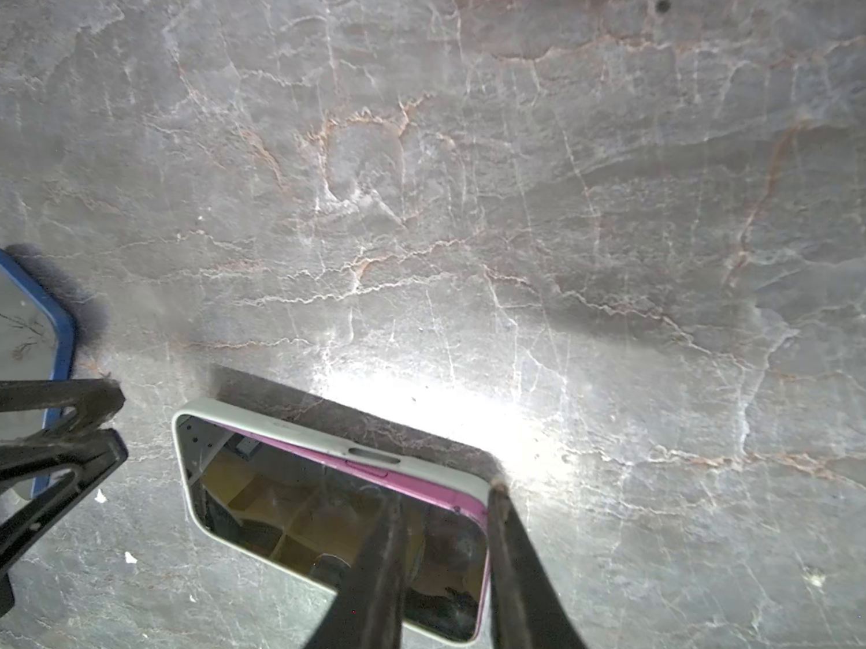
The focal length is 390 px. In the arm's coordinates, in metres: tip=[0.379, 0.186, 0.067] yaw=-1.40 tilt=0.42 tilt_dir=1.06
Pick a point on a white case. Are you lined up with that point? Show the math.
White case: at (309, 439)
Where the gripper would land: (488, 409)
Error right in the picture ≈ -0.070 m
Error up in the picture ≈ -0.017 m
Picture right, in the arm's axes = (cos(yaw), sin(yaw)) = (cos(-1.40), sin(-1.40)) = (0.170, -0.985)
Picture up, in the arm's axes = (-sin(yaw), cos(yaw)) = (0.985, 0.170)
Move = error right × picture right + error up × picture up = -0.070 × (0.170, -0.985) + (-0.017) × (0.985, 0.170) = (-0.029, 0.066) m
Target = tip + move = (0.379, 0.186) + (-0.029, 0.066) = (0.350, 0.252) m
Length of the move = √((-0.029)² + 0.066²) = 0.072 m
Lined up (within 0.02 m)? 0.072 ≥ 0.02, so no
